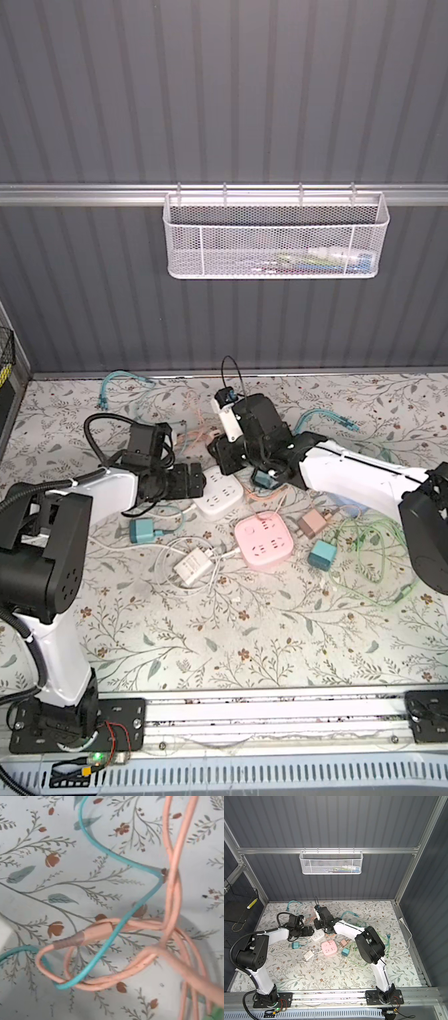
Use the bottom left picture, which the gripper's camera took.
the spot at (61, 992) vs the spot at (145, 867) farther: The spot at (145, 867)
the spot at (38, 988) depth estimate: 24.0 cm
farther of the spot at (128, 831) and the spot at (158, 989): The spot at (128, 831)
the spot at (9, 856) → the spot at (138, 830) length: 13.6 cm
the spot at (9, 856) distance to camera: 32.4 cm
